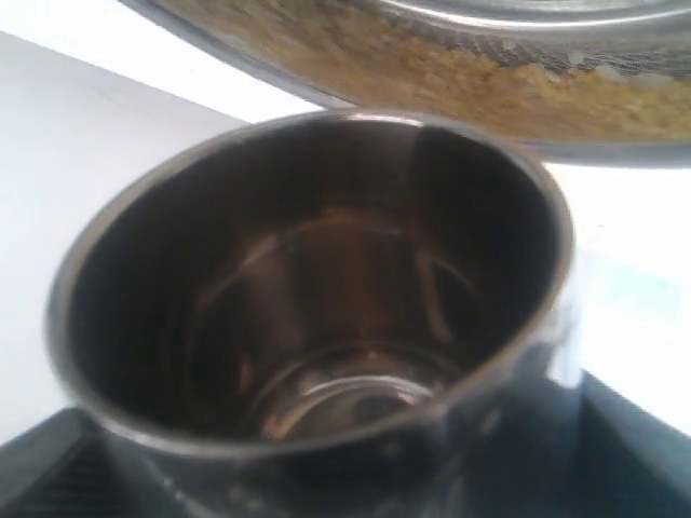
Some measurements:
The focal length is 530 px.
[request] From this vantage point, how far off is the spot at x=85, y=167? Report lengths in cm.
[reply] Close to 45.3 cm.
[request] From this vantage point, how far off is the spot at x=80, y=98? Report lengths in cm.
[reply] Close to 45.5 cm.
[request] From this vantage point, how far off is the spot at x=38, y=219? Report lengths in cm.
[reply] Close to 44.2 cm.
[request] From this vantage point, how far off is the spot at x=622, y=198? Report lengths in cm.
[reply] Close to 33.6 cm.
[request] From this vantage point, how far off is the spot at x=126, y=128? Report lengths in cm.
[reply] Close to 46.2 cm.
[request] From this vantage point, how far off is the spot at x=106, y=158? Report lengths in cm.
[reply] Close to 45.7 cm.
